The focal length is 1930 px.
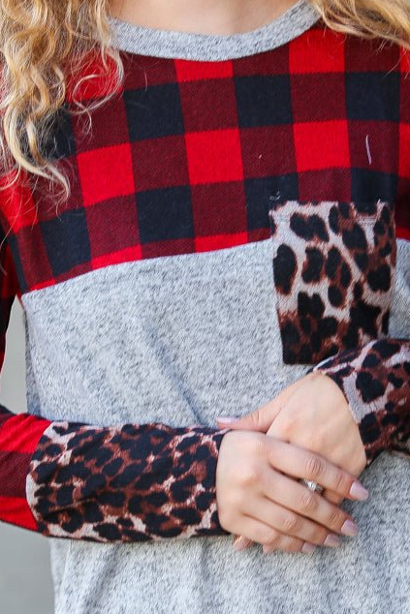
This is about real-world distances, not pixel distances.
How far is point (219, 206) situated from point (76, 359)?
7.6 inches

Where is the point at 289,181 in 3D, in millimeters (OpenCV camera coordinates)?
(78, -116, 1785)

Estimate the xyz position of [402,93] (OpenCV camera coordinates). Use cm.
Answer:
(19, -20, 184)

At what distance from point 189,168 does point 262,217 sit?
81 mm

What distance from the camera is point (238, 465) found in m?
1.65

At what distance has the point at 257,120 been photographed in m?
1.80

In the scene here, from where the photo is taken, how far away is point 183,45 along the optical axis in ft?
5.96

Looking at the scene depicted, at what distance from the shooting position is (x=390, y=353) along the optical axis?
1.75m

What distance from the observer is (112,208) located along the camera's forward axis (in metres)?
1.78

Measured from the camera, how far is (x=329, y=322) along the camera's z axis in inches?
69.9

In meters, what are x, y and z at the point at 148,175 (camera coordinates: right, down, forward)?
(-0.05, -0.12, 1.79)

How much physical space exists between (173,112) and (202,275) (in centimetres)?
16

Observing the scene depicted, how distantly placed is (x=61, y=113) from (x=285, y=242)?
24cm

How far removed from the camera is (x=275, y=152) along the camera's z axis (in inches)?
70.5

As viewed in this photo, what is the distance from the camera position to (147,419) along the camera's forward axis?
1.77 m

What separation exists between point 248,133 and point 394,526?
15.3 inches

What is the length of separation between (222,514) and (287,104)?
400 mm

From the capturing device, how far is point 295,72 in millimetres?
1825
